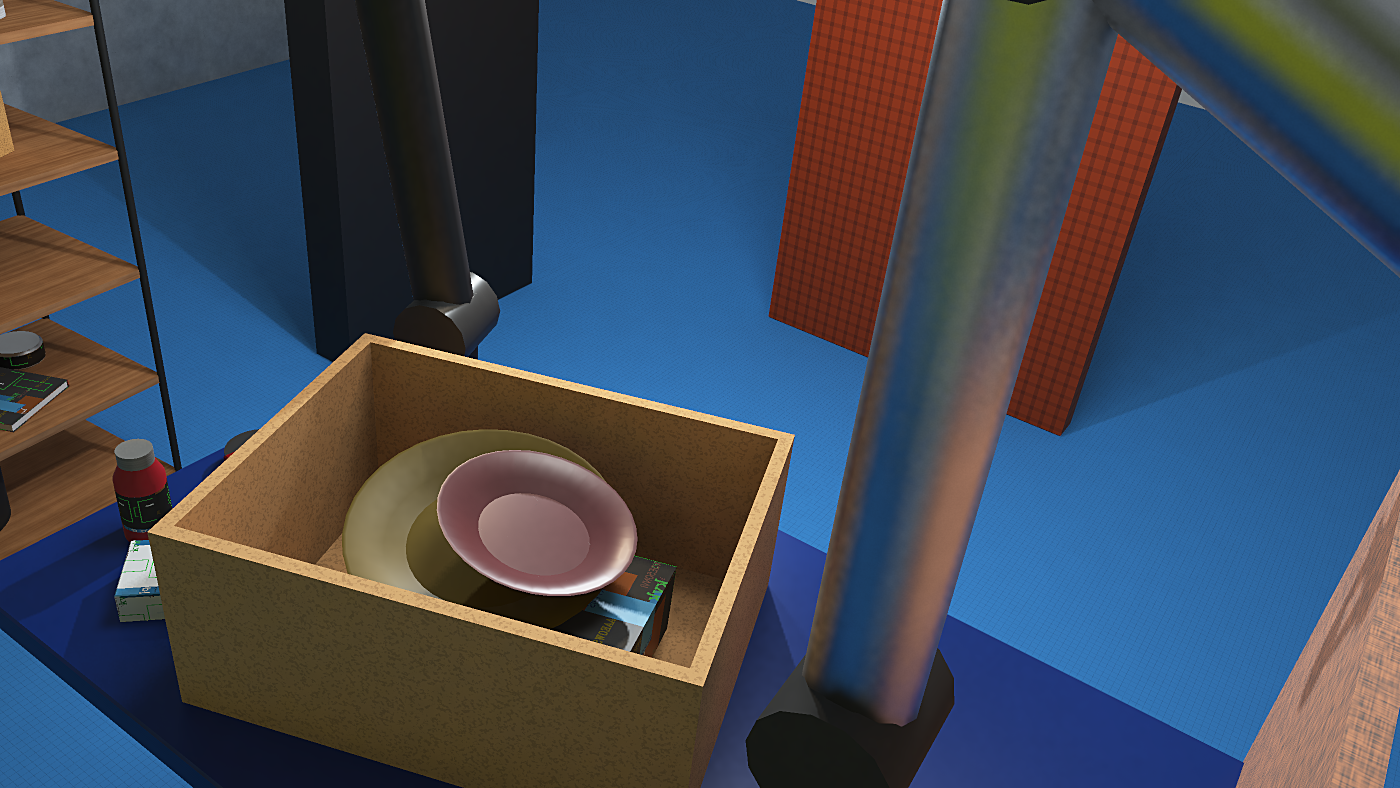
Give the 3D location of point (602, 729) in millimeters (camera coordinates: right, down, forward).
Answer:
(-66, 226, 775)

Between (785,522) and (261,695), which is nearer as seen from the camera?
(261,695)

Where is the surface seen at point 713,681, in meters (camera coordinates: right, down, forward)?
(0.009, 0.196, 0.784)

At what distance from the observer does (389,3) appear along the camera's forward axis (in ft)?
3.16

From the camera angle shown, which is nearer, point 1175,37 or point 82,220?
point 1175,37

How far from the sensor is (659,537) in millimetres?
1058

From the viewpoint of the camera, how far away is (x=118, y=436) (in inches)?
87.67

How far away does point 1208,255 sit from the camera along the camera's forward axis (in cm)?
350.4

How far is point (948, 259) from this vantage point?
51.6cm

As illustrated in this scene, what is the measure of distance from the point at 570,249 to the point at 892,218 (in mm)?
938

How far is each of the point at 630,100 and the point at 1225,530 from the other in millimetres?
2613

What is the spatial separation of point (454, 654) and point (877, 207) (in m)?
1.99

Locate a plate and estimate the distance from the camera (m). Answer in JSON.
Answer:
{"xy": [537, 523], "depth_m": 0.910}

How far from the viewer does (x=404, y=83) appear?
1.00 metres

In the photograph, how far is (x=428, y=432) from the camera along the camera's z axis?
1.07 meters

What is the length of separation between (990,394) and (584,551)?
1.431 ft

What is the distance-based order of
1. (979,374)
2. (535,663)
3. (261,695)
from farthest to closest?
(261,695), (535,663), (979,374)

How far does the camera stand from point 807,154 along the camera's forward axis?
8.649ft
